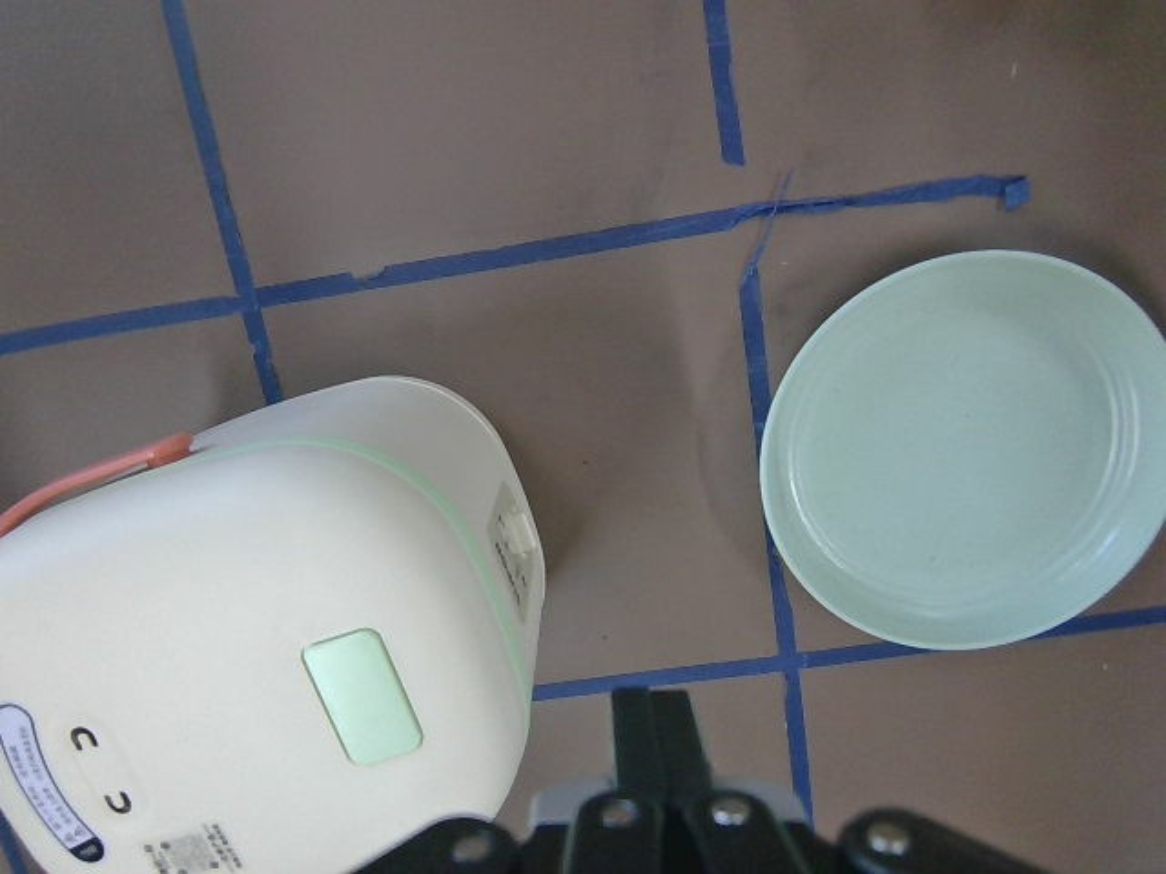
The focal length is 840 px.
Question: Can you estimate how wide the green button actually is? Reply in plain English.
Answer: Roughly 0.025m.

